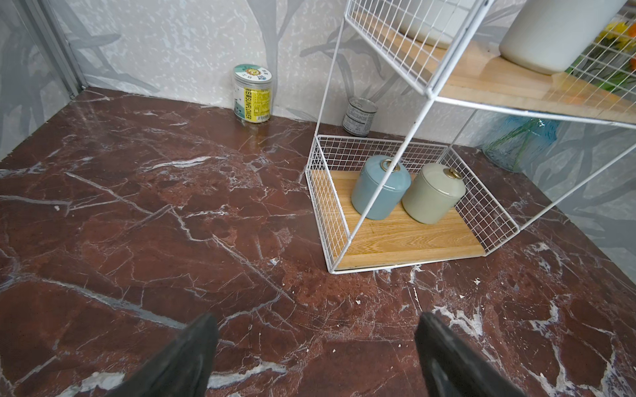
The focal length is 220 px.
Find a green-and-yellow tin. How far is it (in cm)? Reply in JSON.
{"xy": [250, 93], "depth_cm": 45.4}
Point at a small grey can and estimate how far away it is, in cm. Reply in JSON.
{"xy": [360, 116], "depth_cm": 53.9}
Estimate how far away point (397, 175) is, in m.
0.333
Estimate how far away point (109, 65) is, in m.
0.453
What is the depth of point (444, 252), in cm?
37.3
